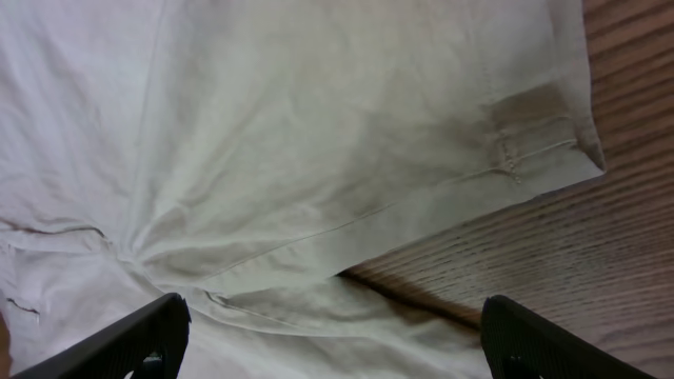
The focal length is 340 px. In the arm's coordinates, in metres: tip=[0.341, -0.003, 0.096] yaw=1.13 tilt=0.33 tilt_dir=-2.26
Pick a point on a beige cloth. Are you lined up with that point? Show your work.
Beige cloth: at (249, 140)
Where the gripper would land: (395, 189)
Gap right in the picture: about -0.092 m
Gap up in the picture: about 0.021 m
Picture right, in the arm's axes = (cos(yaw), sin(yaw)) = (cos(1.13), sin(1.13)) = (0.427, 0.904)
Picture up, in the arm's axes = (-sin(yaw), cos(yaw)) = (-0.904, 0.427)
Move = gap right * picture right + gap up * picture up = -0.092 * (0.427, 0.904) + 0.021 * (-0.904, 0.427) = (-0.058, -0.074) m
New position = tip + move = (0.341, -0.003) + (-0.058, -0.074) = (0.283, -0.077) m
Length of the move = sqrt((-0.058)^2 + (-0.074)^2) = 0.094 m
Lined up (within 0.02 m)? 0.094 >= 0.02, so no
